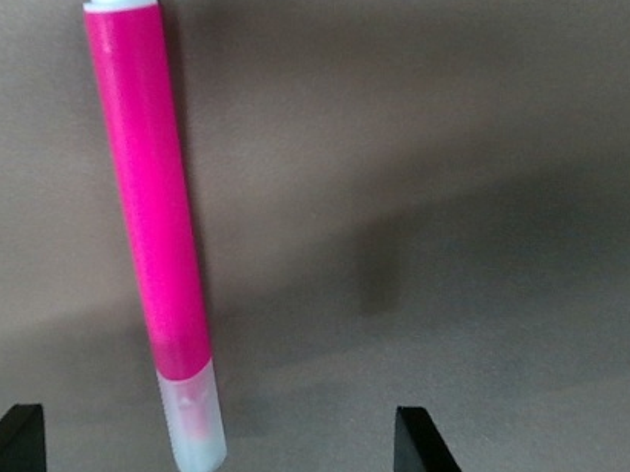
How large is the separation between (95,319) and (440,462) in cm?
9.3

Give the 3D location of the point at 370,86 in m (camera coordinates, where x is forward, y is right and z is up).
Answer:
(0.132, 0.012, 0.033)

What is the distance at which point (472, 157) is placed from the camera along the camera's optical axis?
0.140 metres

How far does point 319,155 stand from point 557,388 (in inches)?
3.74

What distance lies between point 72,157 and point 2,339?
61 millimetres

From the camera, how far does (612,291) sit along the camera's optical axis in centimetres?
15.8

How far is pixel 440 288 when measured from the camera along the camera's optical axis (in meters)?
0.156

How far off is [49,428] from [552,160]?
15.8 cm

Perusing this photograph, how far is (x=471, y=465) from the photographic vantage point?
18.5 centimetres

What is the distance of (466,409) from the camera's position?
0.575ft

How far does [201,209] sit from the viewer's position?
0.144m

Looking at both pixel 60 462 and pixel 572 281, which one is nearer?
pixel 572 281

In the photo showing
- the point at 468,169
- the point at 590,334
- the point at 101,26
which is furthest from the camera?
the point at 590,334

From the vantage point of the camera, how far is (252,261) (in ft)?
0.497

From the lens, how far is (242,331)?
16.1 cm

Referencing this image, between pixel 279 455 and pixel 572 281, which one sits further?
pixel 279 455

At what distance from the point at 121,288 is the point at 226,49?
0.069 m

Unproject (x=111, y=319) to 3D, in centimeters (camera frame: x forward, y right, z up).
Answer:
(15.8, -5.5, -2.3)

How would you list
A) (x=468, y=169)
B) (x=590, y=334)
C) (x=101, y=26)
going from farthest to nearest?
1. (x=590, y=334)
2. (x=468, y=169)
3. (x=101, y=26)

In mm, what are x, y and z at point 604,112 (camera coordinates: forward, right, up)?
(136, 64, 28)

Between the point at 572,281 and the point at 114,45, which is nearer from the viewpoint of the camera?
the point at 114,45

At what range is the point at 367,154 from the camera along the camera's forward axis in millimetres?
139
